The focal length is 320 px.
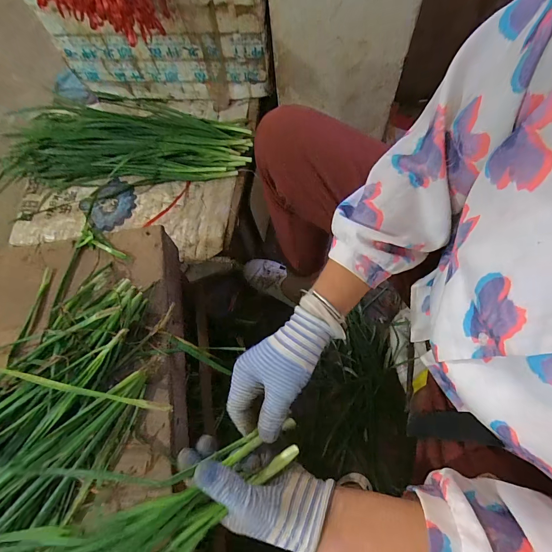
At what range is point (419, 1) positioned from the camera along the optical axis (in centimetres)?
60.0

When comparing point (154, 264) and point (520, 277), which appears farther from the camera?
point (154, 264)

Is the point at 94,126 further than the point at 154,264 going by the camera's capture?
Yes

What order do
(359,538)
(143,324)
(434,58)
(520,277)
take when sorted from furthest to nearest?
(434,58)
(143,324)
(359,538)
(520,277)

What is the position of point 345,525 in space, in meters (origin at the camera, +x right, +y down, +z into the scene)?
(0.061, 0.218, 0.259)

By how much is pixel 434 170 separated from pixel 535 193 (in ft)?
0.33

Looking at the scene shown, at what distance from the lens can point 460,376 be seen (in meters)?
0.27

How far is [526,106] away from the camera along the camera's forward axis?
216mm

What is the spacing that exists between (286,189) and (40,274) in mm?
379

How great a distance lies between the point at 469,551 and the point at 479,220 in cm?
25.6

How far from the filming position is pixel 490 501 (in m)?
0.27

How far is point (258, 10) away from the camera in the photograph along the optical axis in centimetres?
60.7

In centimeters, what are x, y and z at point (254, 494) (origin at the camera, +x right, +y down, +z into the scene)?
(-1.8, 19.3, 26.9)

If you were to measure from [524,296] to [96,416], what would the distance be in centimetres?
44.0

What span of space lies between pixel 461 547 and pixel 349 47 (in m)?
0.80

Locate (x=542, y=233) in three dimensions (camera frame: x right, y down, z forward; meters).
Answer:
(0.167, -0.026, 0.191)

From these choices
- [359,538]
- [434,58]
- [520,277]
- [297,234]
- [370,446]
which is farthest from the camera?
[434,58]

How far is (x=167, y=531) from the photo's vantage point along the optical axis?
0.895 feet

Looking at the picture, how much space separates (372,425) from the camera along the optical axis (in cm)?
68.5

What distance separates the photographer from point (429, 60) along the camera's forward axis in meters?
0.91

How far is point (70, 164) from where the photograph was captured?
70.9 cm

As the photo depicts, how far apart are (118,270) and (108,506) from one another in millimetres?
297
